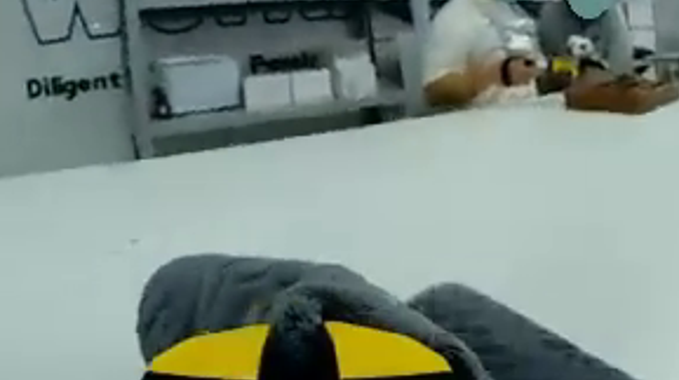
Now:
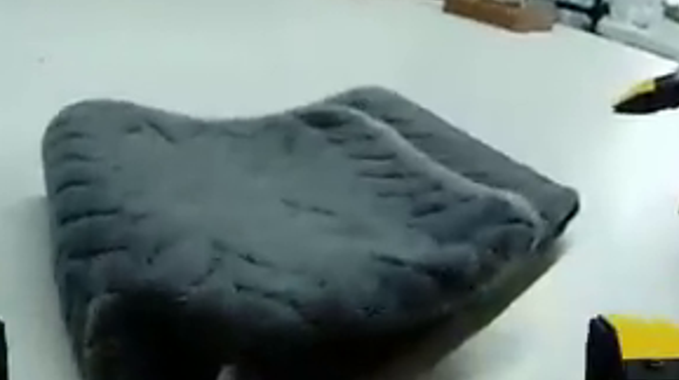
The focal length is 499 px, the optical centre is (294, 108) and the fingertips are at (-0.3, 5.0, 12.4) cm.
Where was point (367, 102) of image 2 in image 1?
[445, 305]
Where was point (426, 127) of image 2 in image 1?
[505, 337]
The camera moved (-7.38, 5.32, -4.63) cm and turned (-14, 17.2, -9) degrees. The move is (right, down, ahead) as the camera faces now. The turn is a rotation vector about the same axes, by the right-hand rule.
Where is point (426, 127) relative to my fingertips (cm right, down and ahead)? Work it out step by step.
Same point in image 1: (505, 337)
Lens distortion: too large to triangulate
Estimated depth ≈ 32.7 cm
Right of the camera ≈ 8.9 cm
Down from the camera ≈ 1.3 cm
From the fingertips = (right, down, depth) - fingertips = (8.9, 1.3, 32.7) - (-0.3, 5.0, 12.4) = (9.2, -3.7, 20.3) cm
If I closed now, would that point be between the fingertips? no
